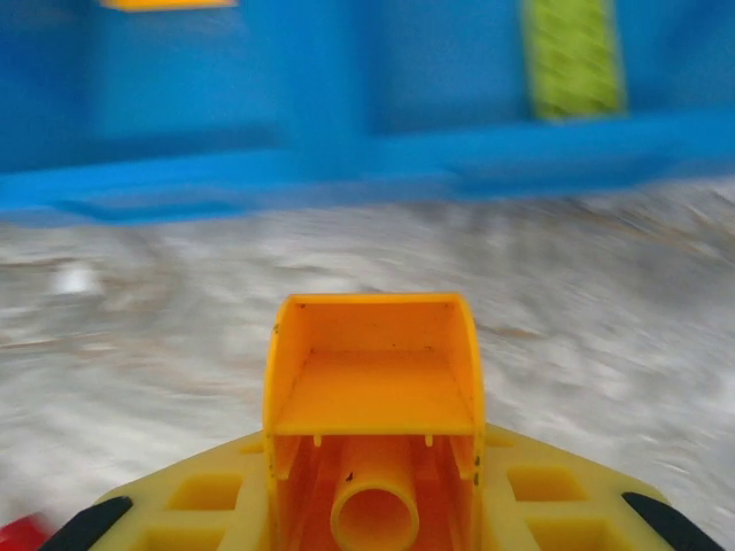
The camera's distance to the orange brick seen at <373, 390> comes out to seven centimetres.
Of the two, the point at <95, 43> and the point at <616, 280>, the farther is the point at <95, 43>.
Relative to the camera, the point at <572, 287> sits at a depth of nineteen centimetres.
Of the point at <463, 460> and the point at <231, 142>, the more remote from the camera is the point at <231, 142>.
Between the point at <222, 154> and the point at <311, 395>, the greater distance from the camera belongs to the point at <222, 154>.
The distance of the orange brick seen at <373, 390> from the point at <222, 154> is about twelve centimetres.
